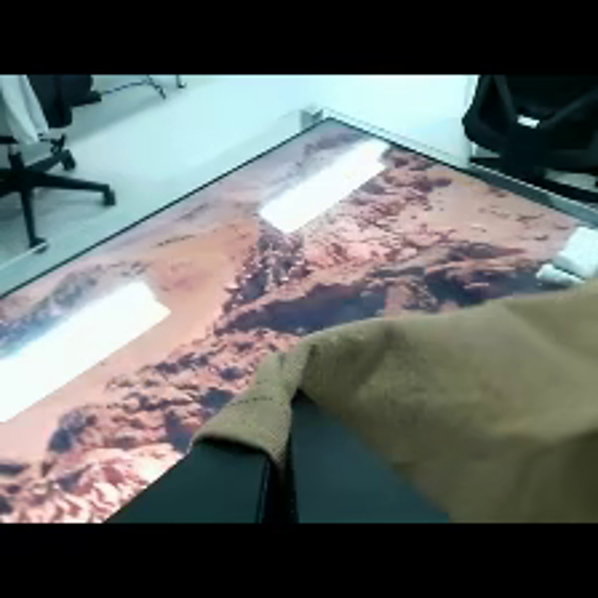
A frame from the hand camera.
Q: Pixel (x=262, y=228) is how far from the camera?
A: approx. 116.4 cm
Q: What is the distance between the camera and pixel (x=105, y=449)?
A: approx. 82.5 cm
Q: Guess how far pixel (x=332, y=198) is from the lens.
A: approx. 122.8 cm
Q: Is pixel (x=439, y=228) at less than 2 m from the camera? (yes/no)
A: yes
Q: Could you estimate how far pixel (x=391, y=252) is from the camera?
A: approx. 110.8 cm
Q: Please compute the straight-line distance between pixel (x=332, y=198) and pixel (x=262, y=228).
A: approx. 15.9 cm
